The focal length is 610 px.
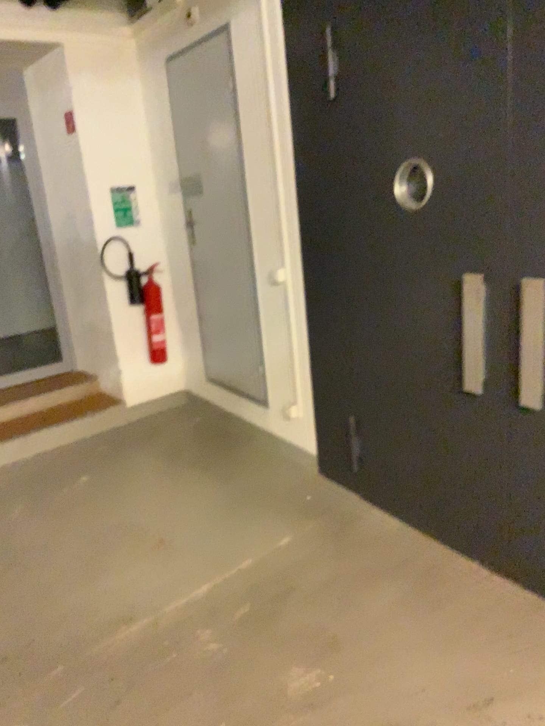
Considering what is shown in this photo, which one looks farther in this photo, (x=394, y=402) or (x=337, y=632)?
(x=394, y=402)

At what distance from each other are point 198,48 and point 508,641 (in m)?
3.34

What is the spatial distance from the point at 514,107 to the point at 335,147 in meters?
0.93

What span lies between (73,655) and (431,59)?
8.28ft

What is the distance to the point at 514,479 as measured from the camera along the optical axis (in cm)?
231

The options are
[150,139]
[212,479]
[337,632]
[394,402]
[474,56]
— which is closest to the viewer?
[474,56]

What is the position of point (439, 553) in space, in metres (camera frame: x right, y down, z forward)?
(0.73, 0.86, 2.65)

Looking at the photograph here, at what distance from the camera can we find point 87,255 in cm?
454

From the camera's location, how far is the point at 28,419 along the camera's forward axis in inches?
171

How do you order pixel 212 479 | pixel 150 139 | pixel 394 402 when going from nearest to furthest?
pixel 394 402
pixel 212 479
pixel 150 139

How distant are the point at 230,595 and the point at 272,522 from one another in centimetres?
59

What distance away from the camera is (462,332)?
2.32m

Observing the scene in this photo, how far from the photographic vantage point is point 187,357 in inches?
177

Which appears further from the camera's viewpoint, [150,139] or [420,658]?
[150,139]

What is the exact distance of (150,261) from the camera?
15.0ft

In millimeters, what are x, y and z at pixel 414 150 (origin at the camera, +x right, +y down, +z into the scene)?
(551, -789, 2357)

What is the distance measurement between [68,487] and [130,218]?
1939 millimetres

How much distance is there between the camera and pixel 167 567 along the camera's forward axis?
2.74 metres

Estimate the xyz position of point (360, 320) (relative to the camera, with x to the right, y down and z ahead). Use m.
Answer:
(0.42, -0.16, 2.86)

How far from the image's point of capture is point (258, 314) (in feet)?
11.8

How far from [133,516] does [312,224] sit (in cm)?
177

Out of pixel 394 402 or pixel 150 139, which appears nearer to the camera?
pixel 394 402

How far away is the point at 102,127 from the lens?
13.7 feet
